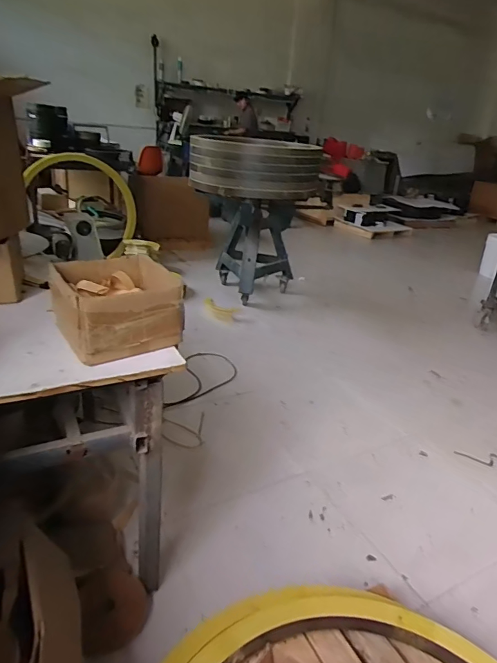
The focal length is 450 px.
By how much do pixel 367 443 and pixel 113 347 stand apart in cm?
137.4

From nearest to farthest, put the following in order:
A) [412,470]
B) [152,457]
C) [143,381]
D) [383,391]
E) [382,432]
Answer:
[143,381]
[152,457]
[412,470]
[382,432]
[383,391]

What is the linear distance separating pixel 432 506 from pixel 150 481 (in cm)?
109.4

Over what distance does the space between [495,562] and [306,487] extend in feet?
2.159

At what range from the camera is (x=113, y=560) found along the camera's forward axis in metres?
1.423

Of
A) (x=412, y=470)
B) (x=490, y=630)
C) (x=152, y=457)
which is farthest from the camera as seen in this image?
(x=412, y=470)

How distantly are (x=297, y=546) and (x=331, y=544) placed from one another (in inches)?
4.54

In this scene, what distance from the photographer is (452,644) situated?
1.031 meters

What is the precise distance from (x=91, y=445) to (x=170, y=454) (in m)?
0.816

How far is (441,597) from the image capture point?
4.475 feet

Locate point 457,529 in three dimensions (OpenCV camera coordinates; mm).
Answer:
(735, 697, 1596)

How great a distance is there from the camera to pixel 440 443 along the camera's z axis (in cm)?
204.6

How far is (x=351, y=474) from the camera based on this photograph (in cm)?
178.7

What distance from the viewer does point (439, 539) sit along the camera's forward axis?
5.094 ft

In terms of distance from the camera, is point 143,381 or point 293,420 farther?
point 293,420

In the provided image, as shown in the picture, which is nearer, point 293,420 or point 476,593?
point 476,593

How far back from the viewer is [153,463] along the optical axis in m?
1.148

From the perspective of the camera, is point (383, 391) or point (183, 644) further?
point (383, 391)

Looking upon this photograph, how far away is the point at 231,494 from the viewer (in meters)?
1.702

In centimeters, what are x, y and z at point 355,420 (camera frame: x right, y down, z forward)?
(51.4, 42.7, 218.9)

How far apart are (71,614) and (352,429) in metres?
1.354

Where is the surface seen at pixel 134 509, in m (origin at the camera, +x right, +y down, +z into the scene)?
(-0.394, 0.614, 1.566)

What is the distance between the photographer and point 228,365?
259.1cm
